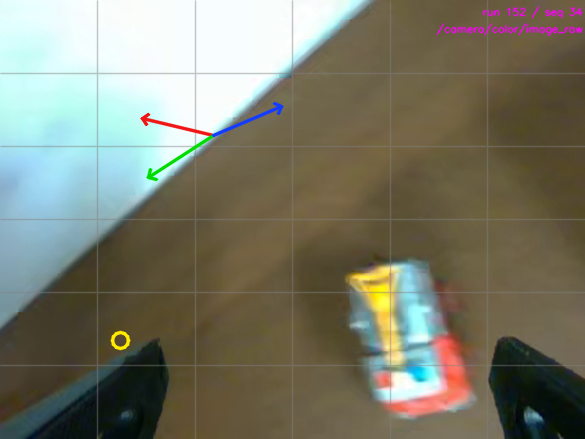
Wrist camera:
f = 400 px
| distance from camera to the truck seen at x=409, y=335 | 231 mm |
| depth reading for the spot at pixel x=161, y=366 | 99 mm |
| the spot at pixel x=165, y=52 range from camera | 313 mm |
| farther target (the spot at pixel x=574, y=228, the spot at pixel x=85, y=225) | The spot at pixel x=85, y=225 |
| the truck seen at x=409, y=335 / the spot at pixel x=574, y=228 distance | 141 mm |
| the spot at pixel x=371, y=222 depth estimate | 320 mm |
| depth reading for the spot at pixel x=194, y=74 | 342 mm |
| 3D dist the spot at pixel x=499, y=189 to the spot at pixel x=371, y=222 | 100 mm |
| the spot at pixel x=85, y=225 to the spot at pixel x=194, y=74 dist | 210 mm |
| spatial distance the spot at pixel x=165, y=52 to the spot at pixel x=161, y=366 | 277 mm |
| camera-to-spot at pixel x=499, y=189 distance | 279 mm |
